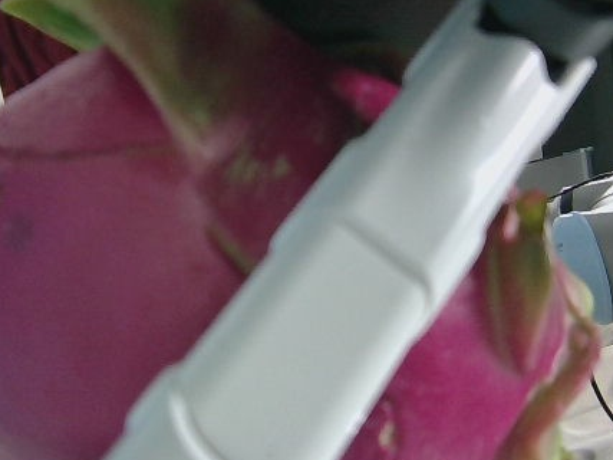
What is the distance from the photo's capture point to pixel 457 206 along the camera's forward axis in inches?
2.75

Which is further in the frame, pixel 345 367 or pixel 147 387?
pixel 147 387

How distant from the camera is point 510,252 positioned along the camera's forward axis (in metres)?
0.094

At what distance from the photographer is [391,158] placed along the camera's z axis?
0.226 ft

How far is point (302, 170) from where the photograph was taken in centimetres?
8.8

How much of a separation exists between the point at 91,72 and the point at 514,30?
0.058 meters

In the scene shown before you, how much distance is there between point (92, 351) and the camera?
0.086 metres

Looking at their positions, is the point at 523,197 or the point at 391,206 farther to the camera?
the point at 523,197

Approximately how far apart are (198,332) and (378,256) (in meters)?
0.031

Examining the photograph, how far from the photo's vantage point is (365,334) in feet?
0.220

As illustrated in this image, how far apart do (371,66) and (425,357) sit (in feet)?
0.137

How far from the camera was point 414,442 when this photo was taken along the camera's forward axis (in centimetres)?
8.8

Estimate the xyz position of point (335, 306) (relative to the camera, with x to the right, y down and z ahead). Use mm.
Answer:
(3, 8, 66)

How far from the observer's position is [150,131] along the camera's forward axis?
0.089m

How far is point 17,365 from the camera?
8.7 cm

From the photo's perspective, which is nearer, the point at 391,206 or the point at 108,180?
the point at 391,206

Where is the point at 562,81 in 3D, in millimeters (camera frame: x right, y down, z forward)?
(29, -17, 77)

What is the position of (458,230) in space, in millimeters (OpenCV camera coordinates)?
(16, 0, 70)

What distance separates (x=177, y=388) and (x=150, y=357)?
0.071 ft

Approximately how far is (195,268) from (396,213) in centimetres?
3.1

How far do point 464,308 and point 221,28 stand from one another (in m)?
0.049
